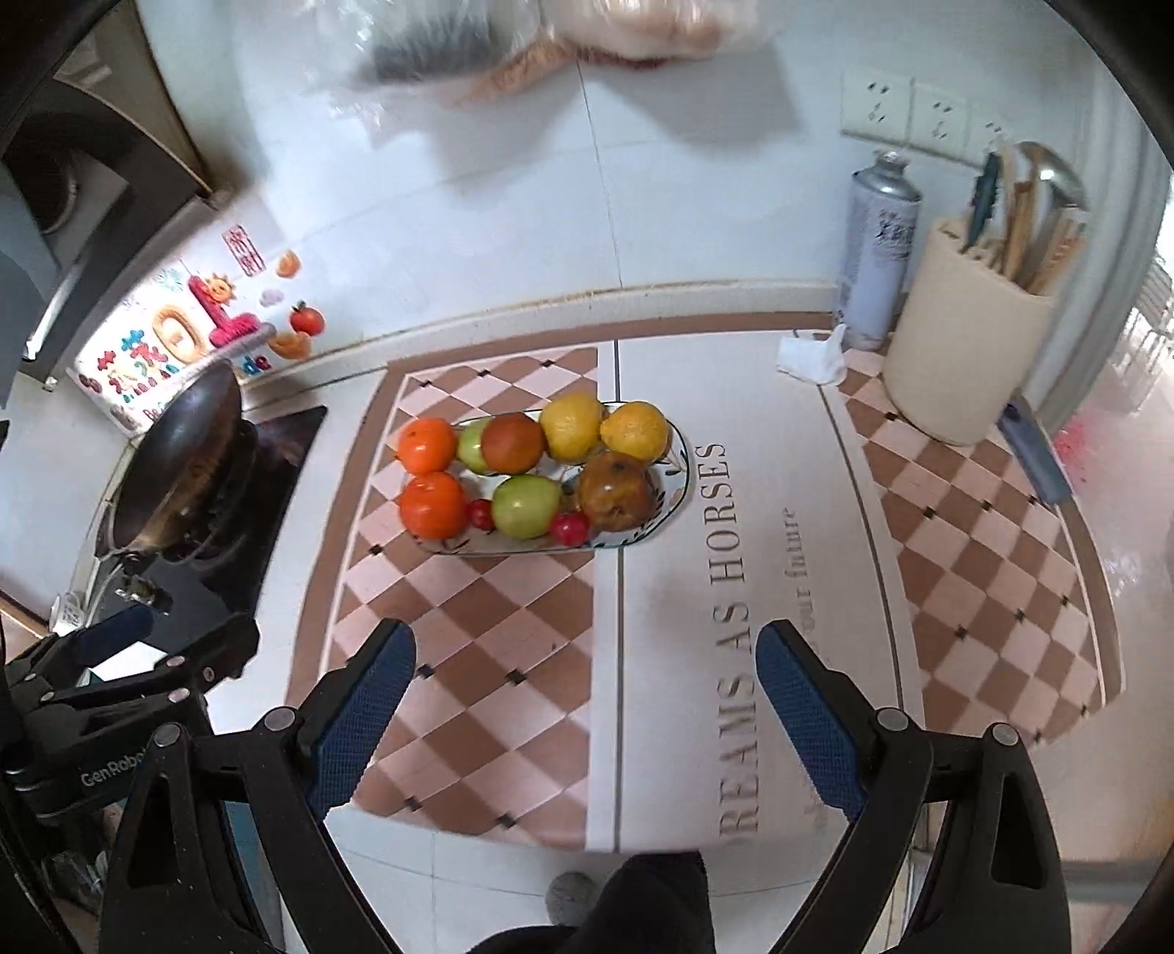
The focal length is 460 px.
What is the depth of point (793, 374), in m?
0.452
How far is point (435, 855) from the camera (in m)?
0.858
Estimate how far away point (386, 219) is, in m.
0.421
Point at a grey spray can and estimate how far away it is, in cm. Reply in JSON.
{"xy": [880, 243], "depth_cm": 33.9}
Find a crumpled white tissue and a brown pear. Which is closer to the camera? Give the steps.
Crumpled white tissue: pixel (815, 357), depth ~ 45.0 cm
Brown pear: pixel (614, 489), depth ~ 34.0 cm
Depths: 34.0 < 45.0
Closer: brown pear
